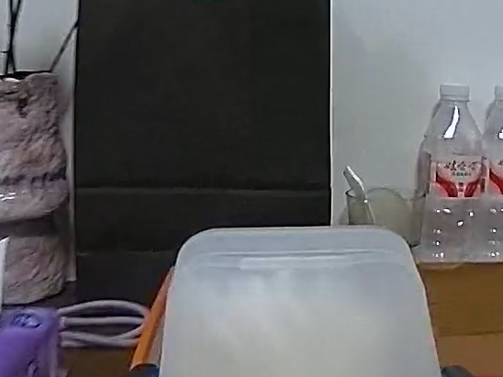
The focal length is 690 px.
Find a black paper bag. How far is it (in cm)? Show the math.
Position in the image: (203, 120)
Edge pixels: (72, 97), (331, 97)
Apparent size = 331 − 72 = 259 px
True size ≈ 24.8 cm
Distance = focal length × true size / apparent size = 690 × 24.8 / 259 = 66.1 cm
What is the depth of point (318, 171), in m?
0.649
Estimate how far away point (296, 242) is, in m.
0.149
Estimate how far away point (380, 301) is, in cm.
13.8
